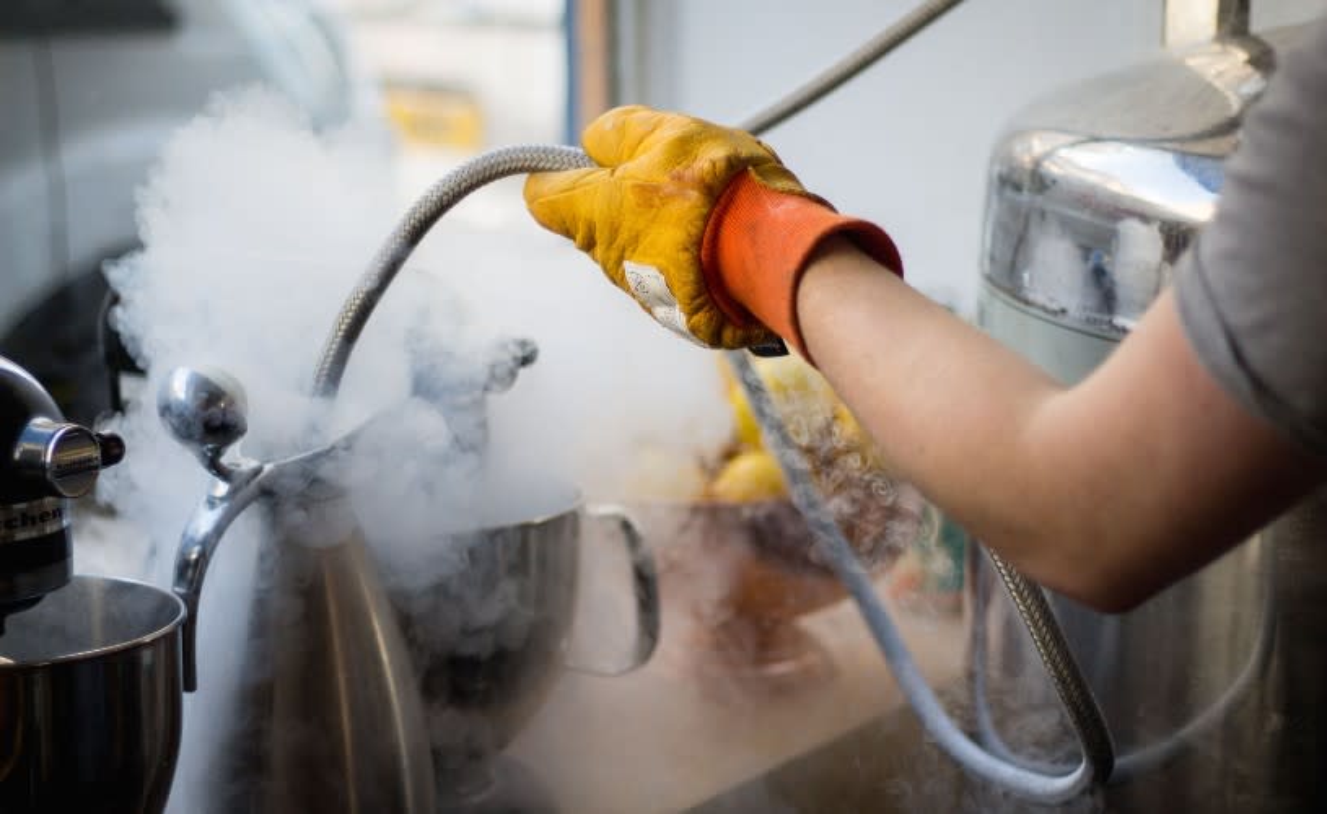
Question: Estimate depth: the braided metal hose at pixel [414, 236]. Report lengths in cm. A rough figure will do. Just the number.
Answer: 123

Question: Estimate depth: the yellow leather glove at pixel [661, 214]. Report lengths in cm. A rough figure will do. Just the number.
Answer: 111

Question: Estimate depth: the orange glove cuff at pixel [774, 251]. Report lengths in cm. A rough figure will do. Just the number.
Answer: 105

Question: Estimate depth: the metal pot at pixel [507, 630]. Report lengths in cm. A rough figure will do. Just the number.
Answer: 133

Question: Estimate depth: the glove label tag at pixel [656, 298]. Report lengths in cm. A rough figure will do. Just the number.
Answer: 114

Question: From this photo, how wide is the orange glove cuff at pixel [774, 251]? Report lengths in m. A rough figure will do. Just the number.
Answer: 0.10

